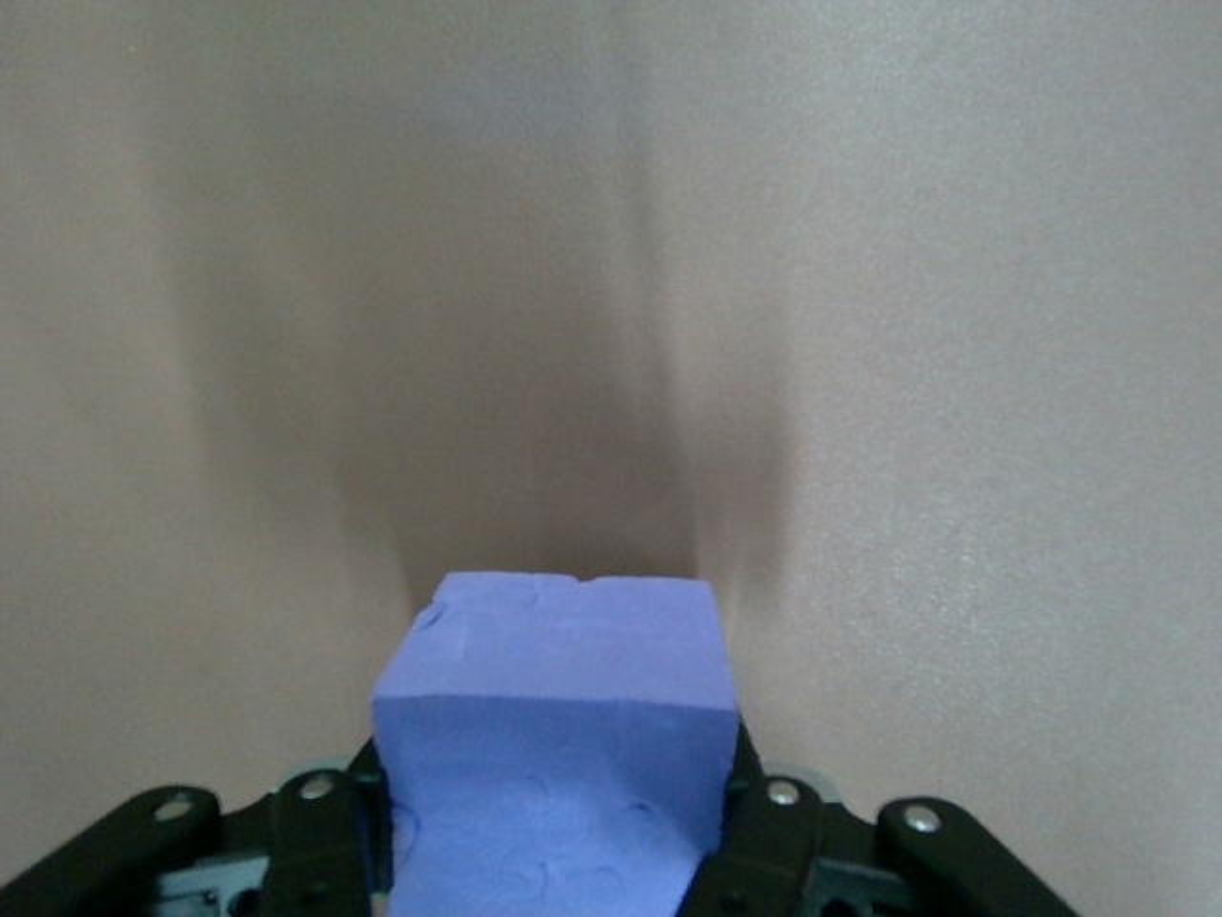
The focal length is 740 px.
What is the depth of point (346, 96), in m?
0.167
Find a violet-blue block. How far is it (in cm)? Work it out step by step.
Location: (558, 715)
Opposite edges: (379, 745), (734, 745)
Span in pixels = 734 − 379 = 355 px
Real span ≈ 5.6 cm
Depth = focal length × real span / span in pixels = 740 × 5.6 / 355 = 11.7 cm
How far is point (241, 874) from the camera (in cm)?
10.3
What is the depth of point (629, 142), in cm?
16.0
